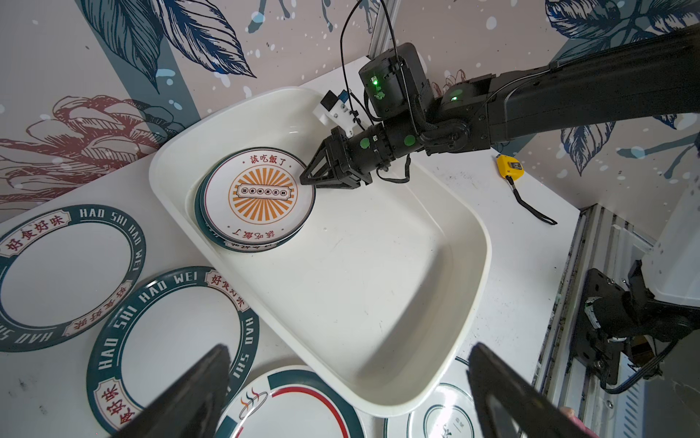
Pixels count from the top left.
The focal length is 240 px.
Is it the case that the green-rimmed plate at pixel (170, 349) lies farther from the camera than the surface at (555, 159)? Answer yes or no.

no

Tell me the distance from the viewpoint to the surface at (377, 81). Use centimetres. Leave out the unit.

28.9

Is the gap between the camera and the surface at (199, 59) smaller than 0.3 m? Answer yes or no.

no

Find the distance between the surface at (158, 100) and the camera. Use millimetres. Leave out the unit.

420

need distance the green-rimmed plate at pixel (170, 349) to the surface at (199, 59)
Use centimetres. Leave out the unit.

43.2

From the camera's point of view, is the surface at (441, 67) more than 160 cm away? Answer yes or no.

no

